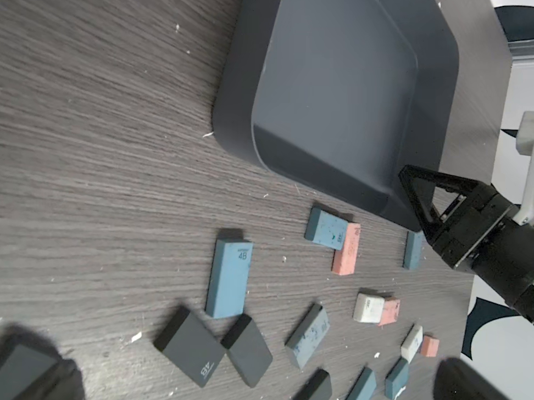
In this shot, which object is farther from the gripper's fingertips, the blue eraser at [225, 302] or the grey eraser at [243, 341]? The grey eraser
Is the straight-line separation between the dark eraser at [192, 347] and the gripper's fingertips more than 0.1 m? Yes
